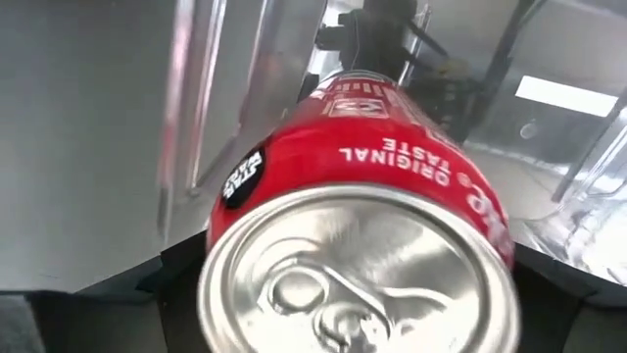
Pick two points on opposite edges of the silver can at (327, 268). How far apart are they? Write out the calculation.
Real size ≈ 5.5 cm
Edges: (203, 268), (506, 268)
Apparent size = 506 − 203 = 303 px
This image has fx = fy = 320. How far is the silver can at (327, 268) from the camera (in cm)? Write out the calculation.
Depth = focal length × real size / apparent size = 320 × 5.5 / 303 = 5.8 cm
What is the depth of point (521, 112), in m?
0.166
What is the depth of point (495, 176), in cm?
18.2
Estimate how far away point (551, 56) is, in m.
0.152
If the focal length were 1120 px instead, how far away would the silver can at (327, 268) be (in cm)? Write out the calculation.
Depth = focal length × real size / apparent size = 1120 × 5.5 / 303 = 20.3 cm
